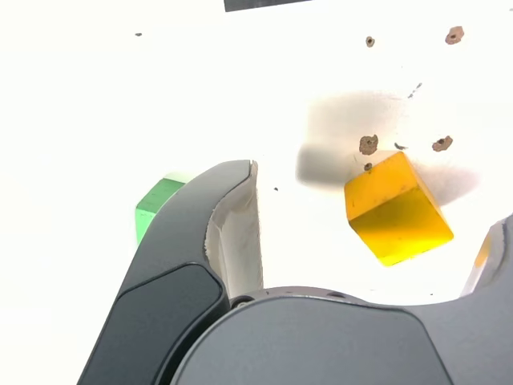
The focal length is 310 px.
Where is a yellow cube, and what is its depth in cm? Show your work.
Position in the image: (394, 214)
Edge pixels: (367, 170), (417, 254)
Apparent size = sqrt((417 - 367)^2 + (254 - 170)^2) = 98 px
Physical size: about 5.4 cm
Depth = focal length * physical size / apparent size = 310 * 5.4 / 98 = 17.1 cm
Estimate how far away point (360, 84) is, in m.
0.17
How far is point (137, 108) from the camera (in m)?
0.20
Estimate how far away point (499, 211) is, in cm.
18.7
